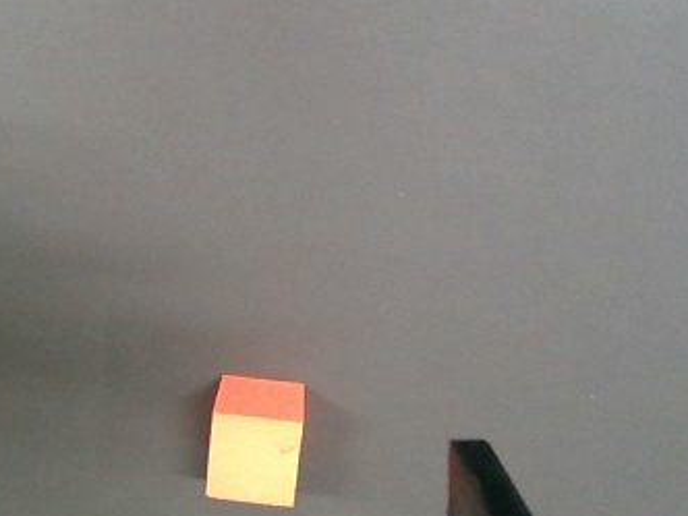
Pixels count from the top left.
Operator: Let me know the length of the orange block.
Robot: 83mm
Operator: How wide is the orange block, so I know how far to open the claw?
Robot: 57mm
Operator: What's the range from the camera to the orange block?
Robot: 534mm
